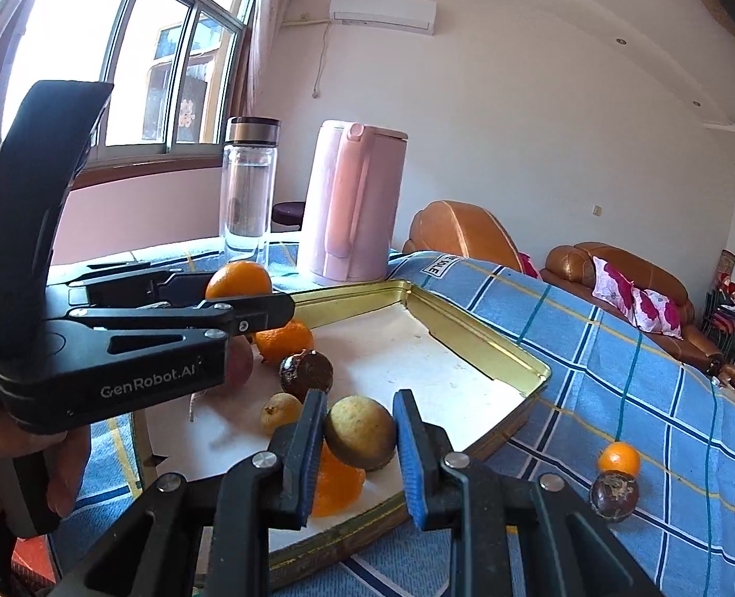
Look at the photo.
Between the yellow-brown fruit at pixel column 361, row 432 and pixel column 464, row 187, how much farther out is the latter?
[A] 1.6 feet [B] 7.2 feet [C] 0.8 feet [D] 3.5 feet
B

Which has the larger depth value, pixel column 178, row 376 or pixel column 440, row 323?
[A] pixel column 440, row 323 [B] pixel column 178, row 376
A

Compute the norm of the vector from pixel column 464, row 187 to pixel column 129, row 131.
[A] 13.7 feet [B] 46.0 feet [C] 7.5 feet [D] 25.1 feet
C

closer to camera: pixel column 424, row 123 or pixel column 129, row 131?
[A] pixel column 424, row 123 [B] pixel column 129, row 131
B

